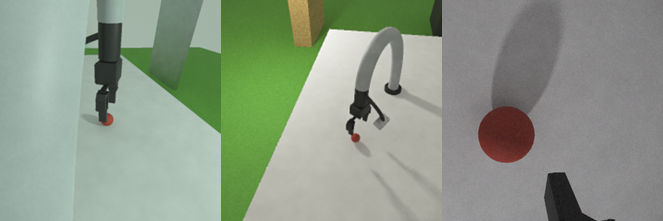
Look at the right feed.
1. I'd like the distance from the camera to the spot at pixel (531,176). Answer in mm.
About 224 mm from the camera.
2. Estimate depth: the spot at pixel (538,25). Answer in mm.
Its depth is about 168 mm.
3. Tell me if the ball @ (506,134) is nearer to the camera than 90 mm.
no
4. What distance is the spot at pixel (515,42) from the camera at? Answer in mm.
The spot at pixel (515,42) sits about 170 mm away.
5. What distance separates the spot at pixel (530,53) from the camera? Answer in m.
0.176 m.
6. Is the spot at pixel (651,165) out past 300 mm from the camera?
no
